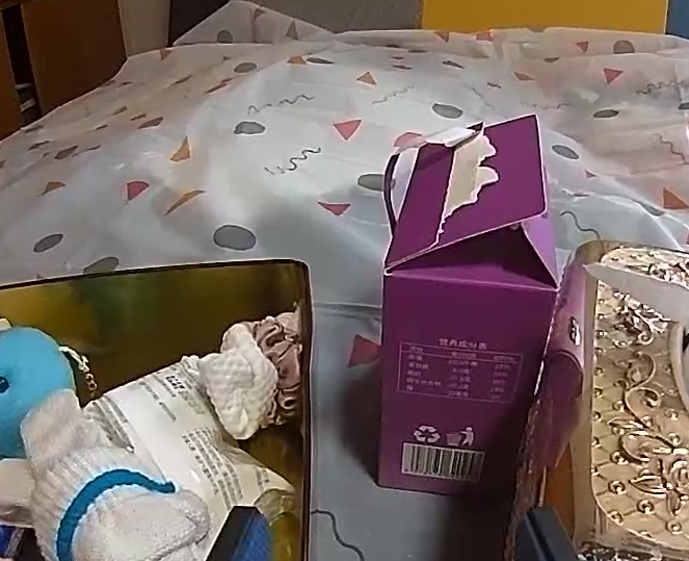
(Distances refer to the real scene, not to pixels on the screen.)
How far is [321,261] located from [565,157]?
334 millimetres

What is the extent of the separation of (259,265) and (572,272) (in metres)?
0.165

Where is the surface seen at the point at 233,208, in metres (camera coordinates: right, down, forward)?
(-0.085, -0.055, 0.480)

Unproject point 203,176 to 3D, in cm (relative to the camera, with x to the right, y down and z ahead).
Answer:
(-11.8, -8.7, 51.9)

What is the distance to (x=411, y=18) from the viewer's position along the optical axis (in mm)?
963

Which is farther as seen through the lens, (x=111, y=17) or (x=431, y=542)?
(x=111, y=17)

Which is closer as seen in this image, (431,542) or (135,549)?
(135,549)

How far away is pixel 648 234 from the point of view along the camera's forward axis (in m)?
0.415

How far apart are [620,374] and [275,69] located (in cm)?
57.5

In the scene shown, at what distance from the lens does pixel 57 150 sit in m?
0.669

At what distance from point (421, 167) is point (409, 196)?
0.025 metres

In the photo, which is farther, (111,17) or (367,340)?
(111,17)

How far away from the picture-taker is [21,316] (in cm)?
35.5

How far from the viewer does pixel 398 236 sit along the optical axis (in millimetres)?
223

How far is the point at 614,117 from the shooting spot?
0.686 meters

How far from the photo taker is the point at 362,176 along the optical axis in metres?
0.533

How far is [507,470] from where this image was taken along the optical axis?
0.252 m
